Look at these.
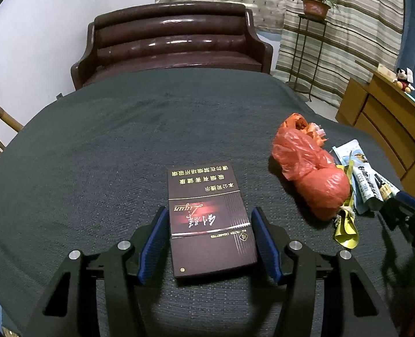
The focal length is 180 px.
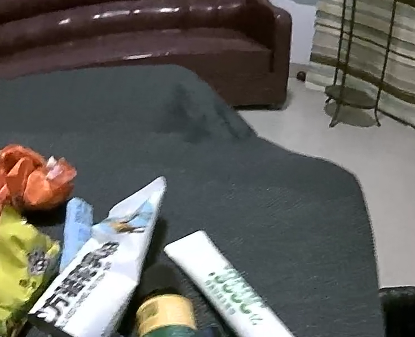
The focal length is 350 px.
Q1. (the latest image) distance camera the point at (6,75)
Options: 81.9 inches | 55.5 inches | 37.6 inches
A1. 55.5 inches

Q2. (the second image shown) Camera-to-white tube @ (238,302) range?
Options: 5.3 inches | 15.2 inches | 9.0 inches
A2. 5.3 inches

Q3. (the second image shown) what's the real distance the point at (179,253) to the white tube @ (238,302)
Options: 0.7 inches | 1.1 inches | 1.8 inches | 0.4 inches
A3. 1.8 inches

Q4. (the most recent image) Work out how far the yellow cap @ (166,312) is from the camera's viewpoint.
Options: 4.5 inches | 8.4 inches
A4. 4.5 inches

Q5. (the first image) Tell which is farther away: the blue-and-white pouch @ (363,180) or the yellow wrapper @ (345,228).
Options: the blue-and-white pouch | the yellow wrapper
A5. the blue-and-white pouch

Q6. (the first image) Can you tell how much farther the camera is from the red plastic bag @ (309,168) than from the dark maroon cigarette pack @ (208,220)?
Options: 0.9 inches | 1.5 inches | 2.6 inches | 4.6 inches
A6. 0.9 inches

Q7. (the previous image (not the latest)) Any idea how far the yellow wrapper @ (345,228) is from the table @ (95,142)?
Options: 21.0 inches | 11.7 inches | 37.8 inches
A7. 11.7 inches

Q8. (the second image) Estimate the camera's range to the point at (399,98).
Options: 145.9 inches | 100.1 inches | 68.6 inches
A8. 68.6 inches

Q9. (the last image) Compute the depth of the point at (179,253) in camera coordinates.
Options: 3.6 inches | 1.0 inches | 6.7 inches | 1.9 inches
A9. 6.7 inches

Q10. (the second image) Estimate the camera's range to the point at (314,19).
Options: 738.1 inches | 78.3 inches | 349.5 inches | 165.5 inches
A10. 78.3 inches

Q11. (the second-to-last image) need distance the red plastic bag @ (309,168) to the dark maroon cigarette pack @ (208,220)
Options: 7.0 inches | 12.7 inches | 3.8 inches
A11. 3.8 inches

